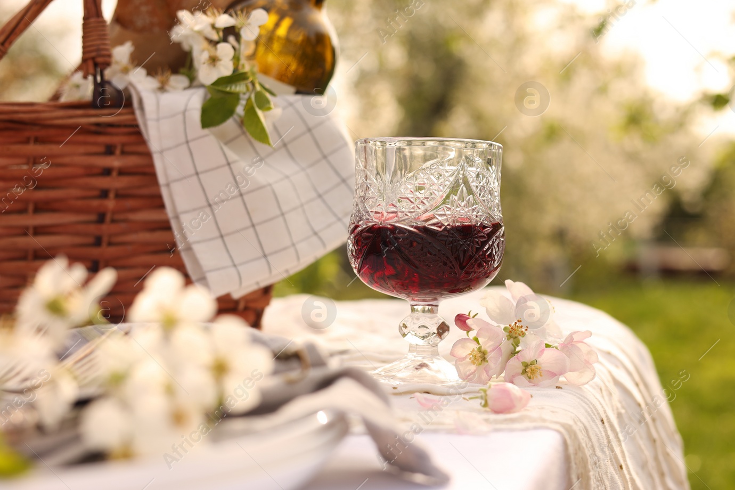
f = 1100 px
gripper opening for the glass wine goblet: 3.5 inches
longest side of the glass foot base: 2.5 inches
size winner the white blossom flower at (62, 297) or the glass wine goblet: the glass wine goblet
range to the glass foot base: 24.6 inches
camera range to the glass wine goblet: 25.1 inches
